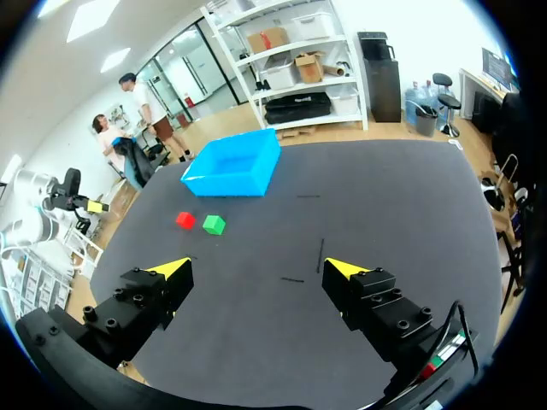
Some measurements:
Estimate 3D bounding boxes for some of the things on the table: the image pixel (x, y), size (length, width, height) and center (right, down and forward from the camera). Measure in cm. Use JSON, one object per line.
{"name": "green cube", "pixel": [215, 225], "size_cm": [3.9, 3.1, 2.7], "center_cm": [-12.0, 4.6, 36.1]}

